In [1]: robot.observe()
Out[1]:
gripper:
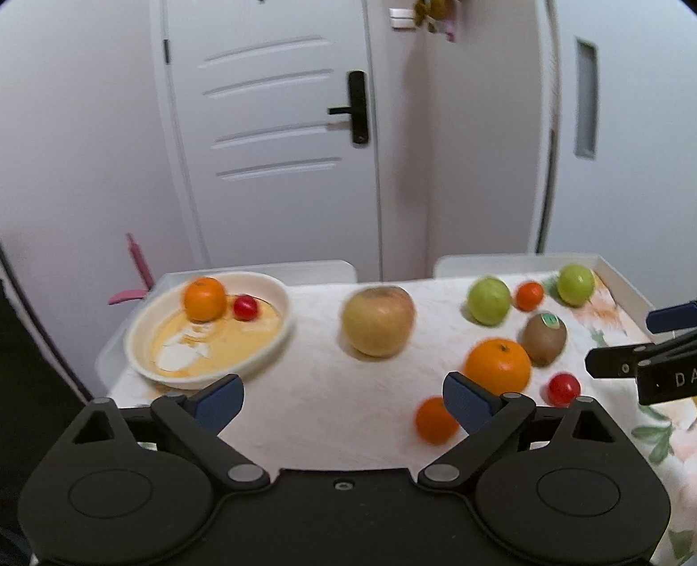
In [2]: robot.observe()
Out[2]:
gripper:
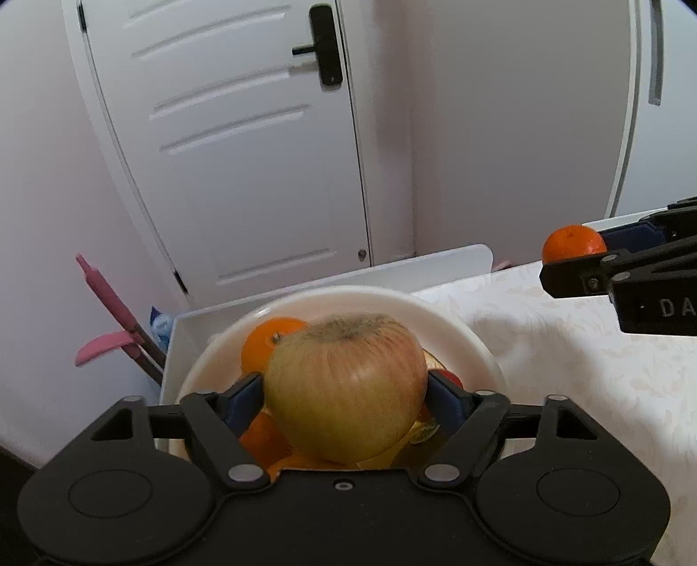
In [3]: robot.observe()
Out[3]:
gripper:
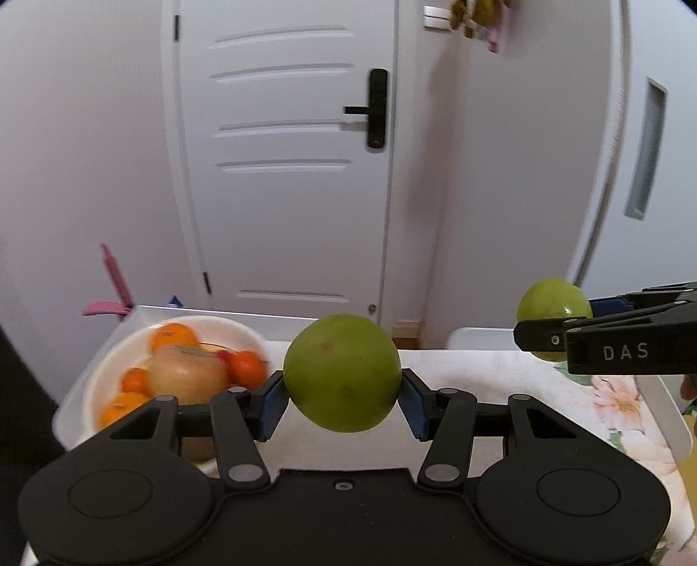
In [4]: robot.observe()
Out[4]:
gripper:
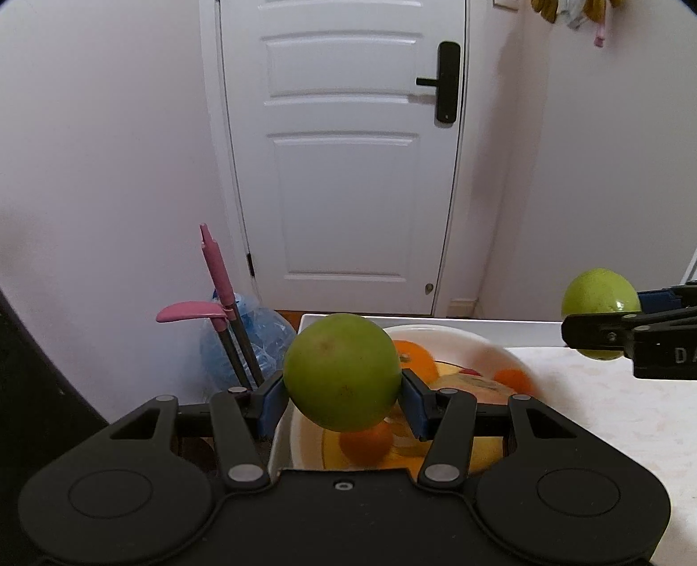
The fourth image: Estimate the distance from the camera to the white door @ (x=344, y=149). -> Approximately 104.0cm.
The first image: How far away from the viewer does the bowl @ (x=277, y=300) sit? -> Approximately 39.9cm.
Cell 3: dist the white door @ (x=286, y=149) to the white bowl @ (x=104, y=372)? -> Approximately 99.2cm.
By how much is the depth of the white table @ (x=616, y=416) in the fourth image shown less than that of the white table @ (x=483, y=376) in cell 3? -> 10.4cm.
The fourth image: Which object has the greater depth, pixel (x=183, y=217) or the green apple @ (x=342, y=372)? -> Pixel (x=183, y=217).
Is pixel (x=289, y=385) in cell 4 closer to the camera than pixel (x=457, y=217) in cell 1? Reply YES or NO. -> YES.
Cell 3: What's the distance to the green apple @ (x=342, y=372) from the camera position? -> Approximately 11.8cm.
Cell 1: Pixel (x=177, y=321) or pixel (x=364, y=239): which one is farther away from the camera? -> Pixel (x=364, y=239).
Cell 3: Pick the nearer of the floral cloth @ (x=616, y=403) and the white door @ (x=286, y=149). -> The floral cloth.
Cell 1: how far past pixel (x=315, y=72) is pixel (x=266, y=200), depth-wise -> Approximately 25.3cm.
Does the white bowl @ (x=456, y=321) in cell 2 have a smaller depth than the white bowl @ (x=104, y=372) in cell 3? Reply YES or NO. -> YES.
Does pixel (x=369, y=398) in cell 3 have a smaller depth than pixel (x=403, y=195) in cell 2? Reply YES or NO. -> YES.
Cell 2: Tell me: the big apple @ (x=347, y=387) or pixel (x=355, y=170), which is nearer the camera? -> The big apple @ (x=347, y=387).
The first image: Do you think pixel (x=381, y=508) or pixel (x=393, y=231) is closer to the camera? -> Pixel (x=381, y=508).
